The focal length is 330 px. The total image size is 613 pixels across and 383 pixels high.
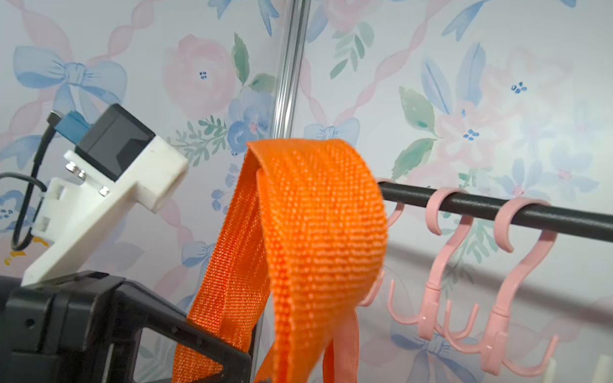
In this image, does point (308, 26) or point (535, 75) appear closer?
point (535, 75)

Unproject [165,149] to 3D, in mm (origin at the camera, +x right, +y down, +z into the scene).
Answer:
(-72, -19, 164)

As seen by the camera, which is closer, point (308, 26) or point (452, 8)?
point (452, 8)

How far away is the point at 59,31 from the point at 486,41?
0.599 metres

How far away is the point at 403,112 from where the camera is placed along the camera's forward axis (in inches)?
22.58

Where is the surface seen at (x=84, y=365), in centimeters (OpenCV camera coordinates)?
(-9.6, 7.0, 13.2)

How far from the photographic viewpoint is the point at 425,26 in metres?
0.564

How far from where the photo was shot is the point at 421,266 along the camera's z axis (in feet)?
1.731

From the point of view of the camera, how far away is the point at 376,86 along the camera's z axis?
0.613 meters

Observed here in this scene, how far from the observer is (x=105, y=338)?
13.6cm

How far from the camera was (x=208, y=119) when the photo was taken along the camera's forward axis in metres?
0.639

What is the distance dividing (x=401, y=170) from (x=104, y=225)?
48.8 centimetres

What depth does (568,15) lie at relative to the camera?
0.438 metres

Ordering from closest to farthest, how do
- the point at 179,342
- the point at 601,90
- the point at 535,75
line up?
the point at 179,342
the point at 601,90
the point at 535,75

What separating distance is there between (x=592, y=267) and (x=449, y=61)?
0.315 metres

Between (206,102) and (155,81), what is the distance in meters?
0.099

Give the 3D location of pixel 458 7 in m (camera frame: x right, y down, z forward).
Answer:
(0.225, -0.256, 0.531)

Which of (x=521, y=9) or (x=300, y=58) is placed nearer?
(x=521, y=9)

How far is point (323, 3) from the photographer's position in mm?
720

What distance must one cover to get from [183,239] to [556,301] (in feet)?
1.933

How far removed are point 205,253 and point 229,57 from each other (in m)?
0.370

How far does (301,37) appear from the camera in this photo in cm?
74.2

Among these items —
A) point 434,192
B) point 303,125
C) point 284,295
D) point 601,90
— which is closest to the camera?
point 284,295
